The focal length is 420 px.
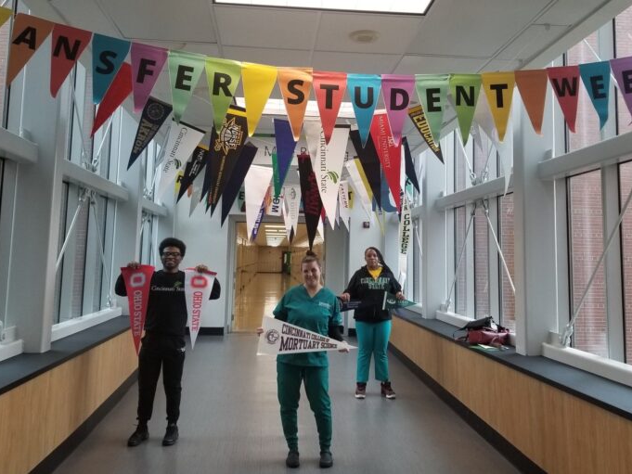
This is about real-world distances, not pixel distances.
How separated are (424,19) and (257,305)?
10199mm

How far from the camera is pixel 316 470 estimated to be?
283 centimetres

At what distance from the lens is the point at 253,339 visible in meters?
7.78

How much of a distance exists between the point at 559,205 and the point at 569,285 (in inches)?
25.2

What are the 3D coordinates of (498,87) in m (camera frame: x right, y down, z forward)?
(1.14, -0.94, 2.68)

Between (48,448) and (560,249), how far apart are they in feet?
13.0

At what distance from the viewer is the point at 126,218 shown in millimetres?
5278

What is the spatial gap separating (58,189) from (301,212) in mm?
6883

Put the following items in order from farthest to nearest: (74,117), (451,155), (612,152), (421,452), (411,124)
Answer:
(451,155), (411,124), (74,117), (421,452), (612,152)

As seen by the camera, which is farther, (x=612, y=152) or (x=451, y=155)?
(x=451, y=155)

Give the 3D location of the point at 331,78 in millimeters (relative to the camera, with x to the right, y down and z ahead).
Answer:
(101, -1023, 2736)

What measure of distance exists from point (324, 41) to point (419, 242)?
406 centimetres

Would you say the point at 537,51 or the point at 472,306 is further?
the point at 472,306

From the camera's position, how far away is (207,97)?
4424 millimetres

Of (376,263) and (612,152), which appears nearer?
(612,152)

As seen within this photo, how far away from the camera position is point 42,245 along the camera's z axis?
297cm

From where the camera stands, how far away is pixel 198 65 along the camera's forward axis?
2529 millimetres

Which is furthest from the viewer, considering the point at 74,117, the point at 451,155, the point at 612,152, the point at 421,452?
the point at 451,155

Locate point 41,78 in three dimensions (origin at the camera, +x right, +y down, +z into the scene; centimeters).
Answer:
(-200, -115, 304)

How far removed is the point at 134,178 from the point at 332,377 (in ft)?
11.7

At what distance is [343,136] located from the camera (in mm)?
3813

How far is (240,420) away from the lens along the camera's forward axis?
371 centimetres

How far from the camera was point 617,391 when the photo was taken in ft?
7.92
